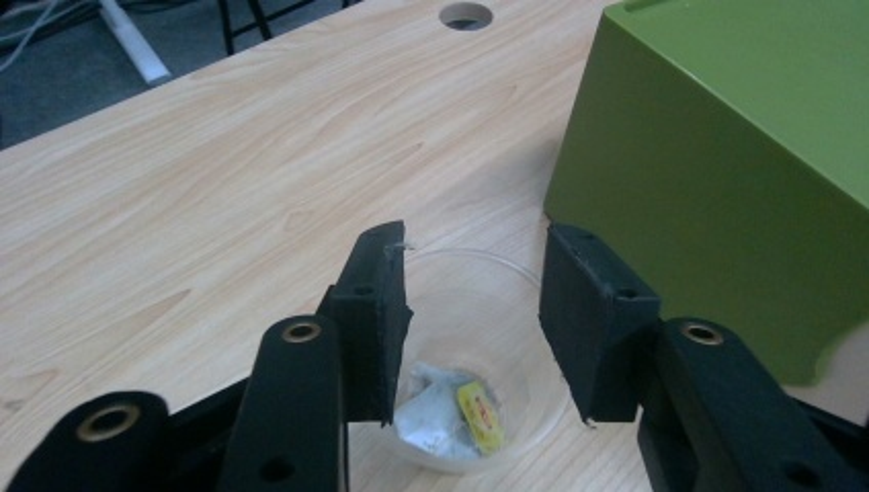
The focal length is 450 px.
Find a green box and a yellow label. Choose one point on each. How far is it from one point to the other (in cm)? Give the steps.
Green box: pixel (714, 167), depth ≈ 15.8 cm
Yellow label: pixel (480, 415), depth ≈ 21.1 cm
Difference across the image ≈ 13.4 cm
Depth difference = 21.1 - 15.8 = 5.3 cm
Distance = √(difference across the image² + depth difference²) = √(13.4² + 5.3²) = 14.4 cm
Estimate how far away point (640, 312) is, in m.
0.074
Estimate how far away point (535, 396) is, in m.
0.217
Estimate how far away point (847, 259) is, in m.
0.130
